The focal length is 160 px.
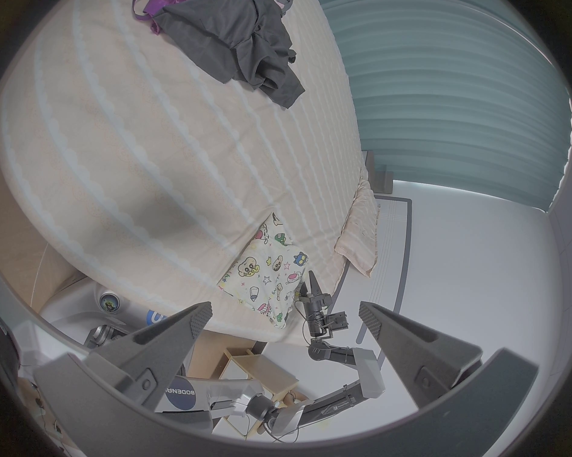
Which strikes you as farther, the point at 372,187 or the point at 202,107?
the point at 372,187

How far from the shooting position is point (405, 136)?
1089mm

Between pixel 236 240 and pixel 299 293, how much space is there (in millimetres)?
333

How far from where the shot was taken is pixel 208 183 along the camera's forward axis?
0.818 feet

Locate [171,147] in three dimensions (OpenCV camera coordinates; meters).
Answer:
(-0.171, -0.122, 0.186)

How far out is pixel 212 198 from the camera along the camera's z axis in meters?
0.26

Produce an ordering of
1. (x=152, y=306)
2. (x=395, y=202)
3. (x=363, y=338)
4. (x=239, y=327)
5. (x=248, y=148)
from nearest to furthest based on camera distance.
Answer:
1. (x=152, y=306)
2. (x=248, y=148)
3. (x=239, y=327)
4. (x=363, y=338)
5. (x=395, y=202)

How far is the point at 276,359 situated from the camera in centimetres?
95.0

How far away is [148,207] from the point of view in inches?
6.98

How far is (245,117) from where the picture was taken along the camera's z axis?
27.9 cm

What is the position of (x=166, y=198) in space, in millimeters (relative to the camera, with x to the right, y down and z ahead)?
(-178, -45, 197)

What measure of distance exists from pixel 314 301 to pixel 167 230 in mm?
446

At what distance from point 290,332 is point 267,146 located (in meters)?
0.70

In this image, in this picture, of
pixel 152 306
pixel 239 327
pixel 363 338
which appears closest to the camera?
pixel 152 306

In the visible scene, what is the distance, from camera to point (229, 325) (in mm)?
332

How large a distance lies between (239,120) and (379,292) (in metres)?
1.18

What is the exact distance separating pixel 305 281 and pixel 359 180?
937 mm

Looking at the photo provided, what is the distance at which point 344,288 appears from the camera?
105.0 cm

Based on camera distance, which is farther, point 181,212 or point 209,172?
point 209,172

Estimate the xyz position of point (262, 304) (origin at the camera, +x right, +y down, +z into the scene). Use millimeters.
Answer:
(-58, 187, 359)

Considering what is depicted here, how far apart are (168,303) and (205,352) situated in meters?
0.84

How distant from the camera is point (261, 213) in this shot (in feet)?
1.20

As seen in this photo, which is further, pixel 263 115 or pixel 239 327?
pixel 239 327
